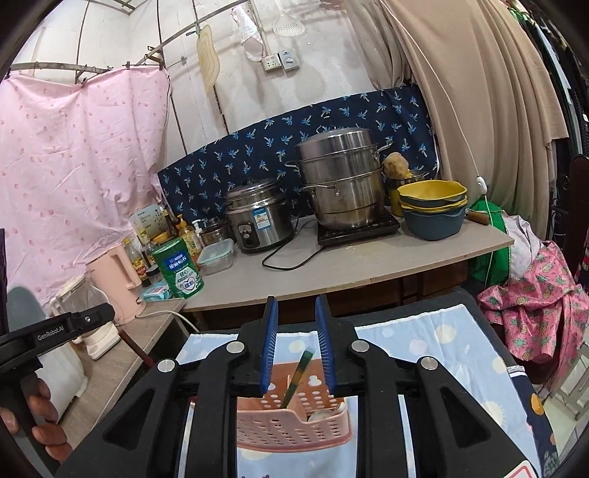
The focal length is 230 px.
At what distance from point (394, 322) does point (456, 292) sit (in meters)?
0.18

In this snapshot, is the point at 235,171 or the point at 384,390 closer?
the point at 384,390

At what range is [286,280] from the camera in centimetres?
64.5

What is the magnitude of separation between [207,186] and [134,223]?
43.6 centimetres

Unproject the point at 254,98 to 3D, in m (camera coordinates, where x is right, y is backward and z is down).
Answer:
(-0.213, -0.984, -0.770)

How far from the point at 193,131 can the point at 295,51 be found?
2.327 ft

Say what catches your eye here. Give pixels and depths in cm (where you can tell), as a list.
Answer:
- basket [294, 426]: 19.0 cm
- green chopstick [298, 373]

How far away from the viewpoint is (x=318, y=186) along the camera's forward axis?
2.289ft

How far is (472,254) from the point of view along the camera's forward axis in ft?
1.60

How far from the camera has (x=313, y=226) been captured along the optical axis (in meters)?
1.01

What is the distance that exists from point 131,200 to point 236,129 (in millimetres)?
659

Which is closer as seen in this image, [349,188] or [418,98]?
[349,188]

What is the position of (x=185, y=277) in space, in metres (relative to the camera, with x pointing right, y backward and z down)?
(-0.363, -0.683, 0.100)

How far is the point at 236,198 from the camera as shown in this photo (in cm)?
82.7

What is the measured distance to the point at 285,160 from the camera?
3.278 ft

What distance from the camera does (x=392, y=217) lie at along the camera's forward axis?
2.432 feet

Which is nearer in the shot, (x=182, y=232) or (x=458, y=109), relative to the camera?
(x=458, y=109)

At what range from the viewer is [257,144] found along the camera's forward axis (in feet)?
3.21
